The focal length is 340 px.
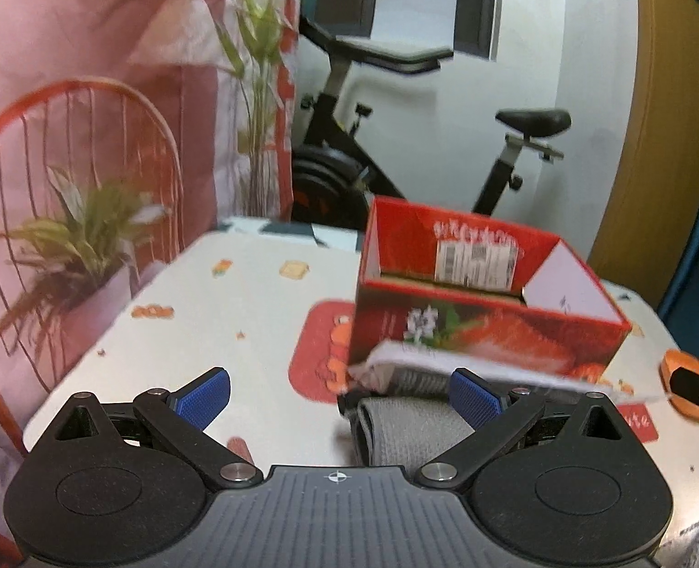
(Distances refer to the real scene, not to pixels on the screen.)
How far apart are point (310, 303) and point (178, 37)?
1.412 ft

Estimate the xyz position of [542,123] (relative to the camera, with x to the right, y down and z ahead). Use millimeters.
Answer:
(547, -453, 775)

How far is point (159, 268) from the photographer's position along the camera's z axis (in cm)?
46.6

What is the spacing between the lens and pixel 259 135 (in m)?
0.698

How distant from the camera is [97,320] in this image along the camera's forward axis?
337 millimetres

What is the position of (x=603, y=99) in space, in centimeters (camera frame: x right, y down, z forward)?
(73.9, -53.6, 67.4)

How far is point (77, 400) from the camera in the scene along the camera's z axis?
0.072m

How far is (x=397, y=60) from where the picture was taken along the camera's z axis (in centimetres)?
65.6

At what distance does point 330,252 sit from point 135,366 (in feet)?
1.192

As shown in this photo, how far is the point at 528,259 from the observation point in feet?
1.557

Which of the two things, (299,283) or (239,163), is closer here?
(299,283)

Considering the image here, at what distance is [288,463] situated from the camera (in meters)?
0.263

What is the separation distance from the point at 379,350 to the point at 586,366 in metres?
0.253

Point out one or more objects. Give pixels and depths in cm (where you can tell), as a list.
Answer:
- red open cardboard box (482, 321): 28.5 cm
- red wire chair (76, 172)
- white-and-grey cloth (418, 371): 22.3 cm
- grey folded cloth (405, 430): 20.3 cm
- red placemat (318, 348): 38.8 cm
- exercise bike (366, 167): 101.3 cm

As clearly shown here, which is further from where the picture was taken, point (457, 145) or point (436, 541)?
point (457, 145)

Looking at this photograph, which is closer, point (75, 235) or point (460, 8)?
point (75, 235)

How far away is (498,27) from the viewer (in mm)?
905

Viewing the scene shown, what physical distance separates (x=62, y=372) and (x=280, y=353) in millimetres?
267
